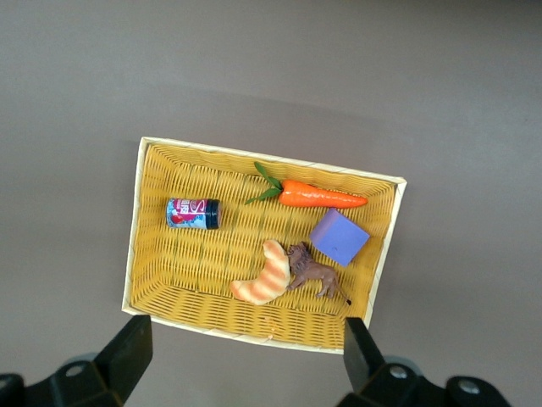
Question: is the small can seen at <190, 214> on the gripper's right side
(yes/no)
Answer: No.

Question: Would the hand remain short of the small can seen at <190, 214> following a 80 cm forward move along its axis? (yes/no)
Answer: No.

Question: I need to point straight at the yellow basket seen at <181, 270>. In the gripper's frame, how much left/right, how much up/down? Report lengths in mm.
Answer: The alignment correction needed for the yellow basket seen at <181, 270> in the gripper's frame is 142 mm left and 99 mm down.

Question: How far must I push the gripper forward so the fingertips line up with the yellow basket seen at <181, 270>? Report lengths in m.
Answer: The yellow basket seen at <181, 270> is 0.389 m ahead.

